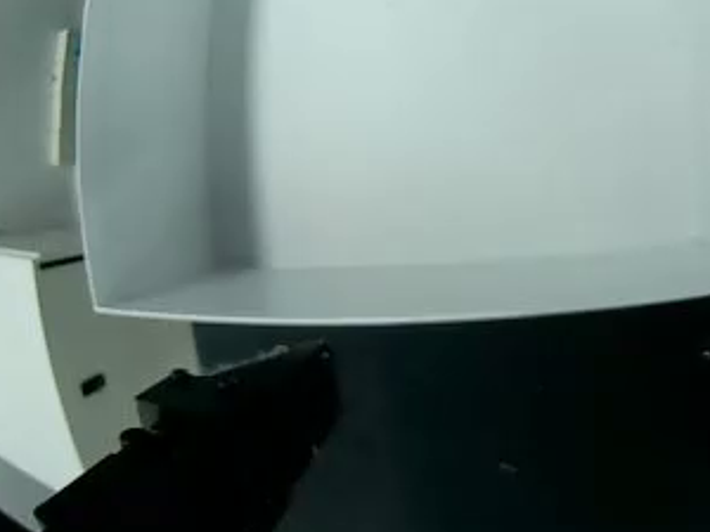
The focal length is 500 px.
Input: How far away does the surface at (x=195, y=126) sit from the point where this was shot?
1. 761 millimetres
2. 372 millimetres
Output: 2
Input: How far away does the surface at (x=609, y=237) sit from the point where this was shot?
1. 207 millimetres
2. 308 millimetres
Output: 2
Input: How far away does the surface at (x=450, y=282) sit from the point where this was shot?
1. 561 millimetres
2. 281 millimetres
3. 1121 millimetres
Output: 2
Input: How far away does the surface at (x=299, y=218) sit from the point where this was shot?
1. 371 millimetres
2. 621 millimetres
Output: 1
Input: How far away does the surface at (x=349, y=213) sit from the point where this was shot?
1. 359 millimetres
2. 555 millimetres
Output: 1
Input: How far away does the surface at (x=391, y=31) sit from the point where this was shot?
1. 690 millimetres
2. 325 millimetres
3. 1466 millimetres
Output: 2
